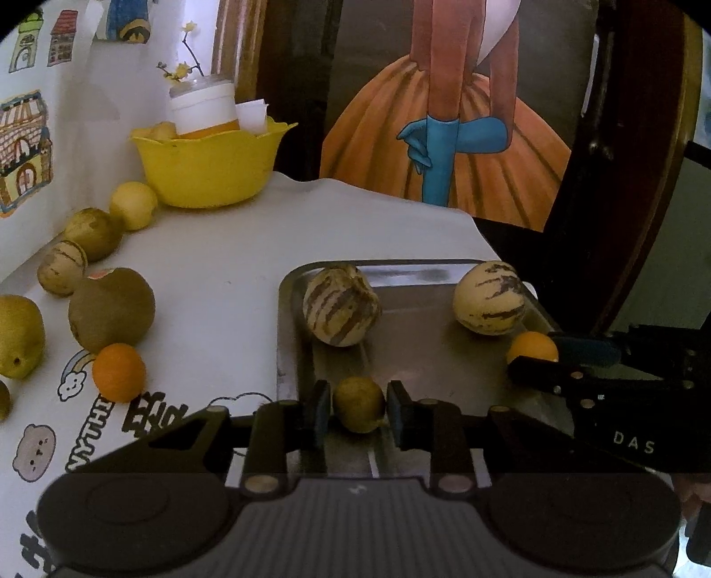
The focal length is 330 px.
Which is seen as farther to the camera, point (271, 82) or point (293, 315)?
point (271, 82)

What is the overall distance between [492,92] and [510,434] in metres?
0.750

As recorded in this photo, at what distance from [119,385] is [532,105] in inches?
33.53

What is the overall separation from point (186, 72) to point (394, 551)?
0.506 meters

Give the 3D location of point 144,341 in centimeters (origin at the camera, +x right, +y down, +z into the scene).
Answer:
(-14.3, 2.2, 18.6)

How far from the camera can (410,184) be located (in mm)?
712

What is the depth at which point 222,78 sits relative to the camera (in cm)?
29.4

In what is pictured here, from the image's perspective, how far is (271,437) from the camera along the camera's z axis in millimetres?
80

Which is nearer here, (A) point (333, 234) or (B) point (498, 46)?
(A) point (333, 234)

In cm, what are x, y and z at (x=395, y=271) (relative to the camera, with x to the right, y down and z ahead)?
(3.1, -3.1, 27.4)

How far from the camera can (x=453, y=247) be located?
0.369 m

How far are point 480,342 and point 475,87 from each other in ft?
2.056

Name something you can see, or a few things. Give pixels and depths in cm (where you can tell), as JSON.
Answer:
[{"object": "small olive-green fruit", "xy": [358, 403], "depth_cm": 14.9}, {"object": "yellow bowl", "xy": [209, 169], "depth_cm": 30.7}, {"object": "metal tray", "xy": [413, 387]}, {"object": "lemon", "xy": [132, 205], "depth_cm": 27.9}, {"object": "brown kiwi-like fruit", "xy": [111, 309], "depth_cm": 15.1}, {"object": "pear", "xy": [20, 336]}]

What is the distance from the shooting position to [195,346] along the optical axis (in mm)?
193

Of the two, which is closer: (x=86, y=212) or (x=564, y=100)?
(x=86, y=212)

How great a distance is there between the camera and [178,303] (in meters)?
0.222

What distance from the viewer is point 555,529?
4.0cm

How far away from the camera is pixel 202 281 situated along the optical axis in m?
0.249
